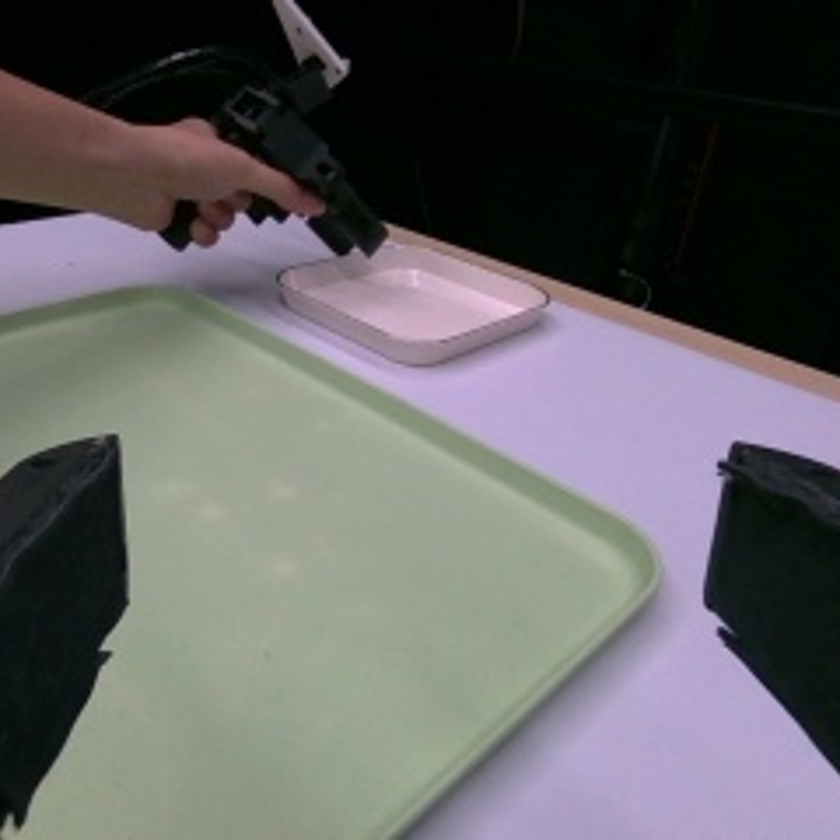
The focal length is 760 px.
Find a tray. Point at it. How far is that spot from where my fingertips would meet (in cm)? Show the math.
Where the fingertips would meet: at (402, 464), depth ≈ 11.2 cm
Tray: at (414, 302), depth ≈ 55.5 cm
Ahead = object depth − fingertip depth = 55.5 − 11.2 = 44.3 cm
Right of the fingertips ≈ 4.4 cm
Down from the fingertips ≈ -9.2 cm
Total distance = √(ahead² + right² + down²) = √(44.3² + 4.4² + (-9.2)²) = 45.5 cm
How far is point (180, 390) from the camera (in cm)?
41.1
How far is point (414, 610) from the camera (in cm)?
28.0
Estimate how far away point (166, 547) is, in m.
0.301
